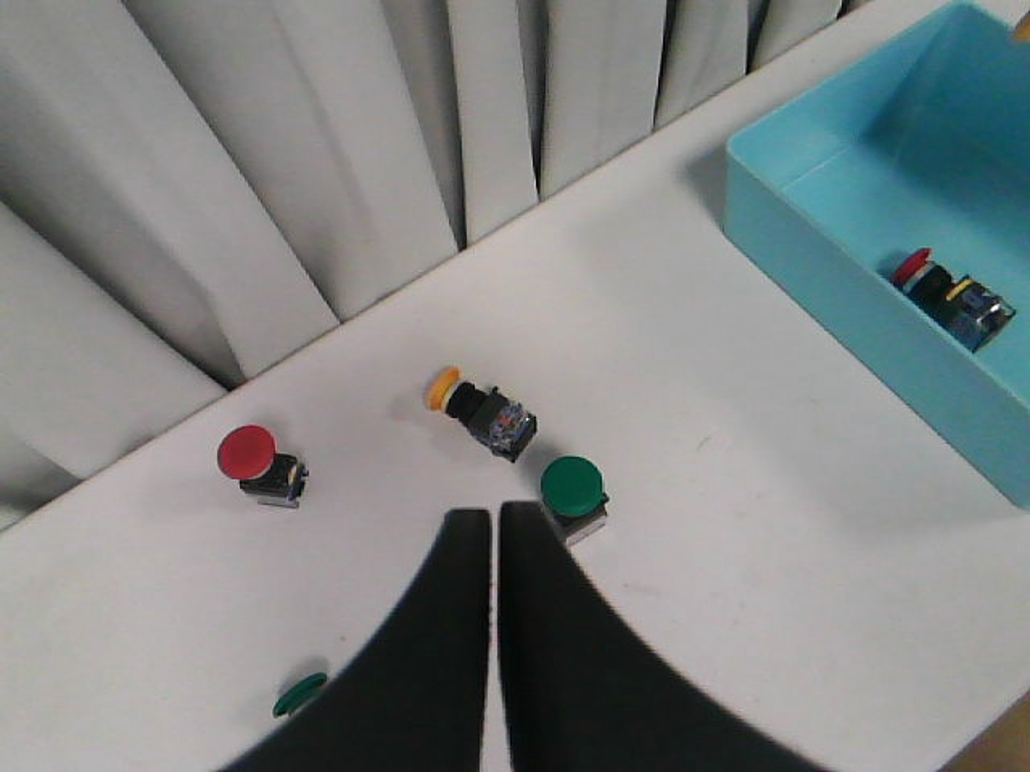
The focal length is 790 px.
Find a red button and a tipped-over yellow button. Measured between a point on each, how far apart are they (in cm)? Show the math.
Red button: pixel (248, 446), depth ≈ 52.7 cm
Tipped-over yellow button: pixel (448, 377), depth ≈ 58.1 cm
Difference across the image ≈ 13.5 cm
Depth difference = 58.1 - 52.7 = 5.4 cm
Distance = sqrt(difference across the image^2 + depth difference^2) = sqrt(13.5^2 + 5.4^2) = 14.5 cm
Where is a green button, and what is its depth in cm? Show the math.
Pixel: (570, 481)
Edges: (541, 486), (602, 486)
Apparent size = 602 - 541 = 61 px
Actual size ≈ 3.8 cm
Distance from the camera = focal length * actual size / apparent size = 790 * 3.8 / 61 = 49.2 cm
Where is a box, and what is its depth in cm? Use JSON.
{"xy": [895, 160], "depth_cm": 65.9}
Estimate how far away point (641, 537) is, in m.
0.541
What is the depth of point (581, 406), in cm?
59.3
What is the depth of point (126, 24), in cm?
36.0
